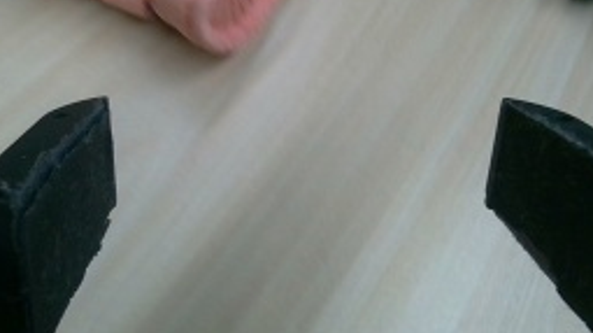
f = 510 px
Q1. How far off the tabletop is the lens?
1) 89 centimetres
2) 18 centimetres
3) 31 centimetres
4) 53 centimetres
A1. 2) 18 centimetres

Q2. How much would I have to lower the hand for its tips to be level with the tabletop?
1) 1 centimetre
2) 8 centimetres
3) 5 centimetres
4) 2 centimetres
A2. 2) 8 centimetres

